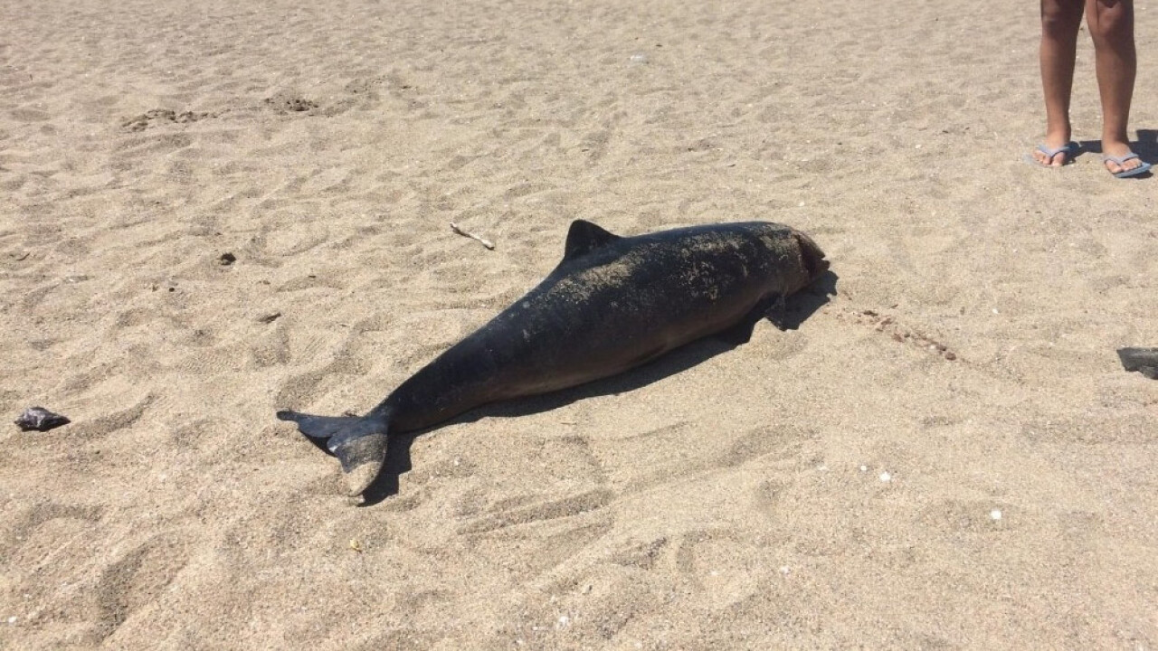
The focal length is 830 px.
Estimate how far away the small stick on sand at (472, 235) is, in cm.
472.7
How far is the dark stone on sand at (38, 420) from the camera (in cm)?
306.6
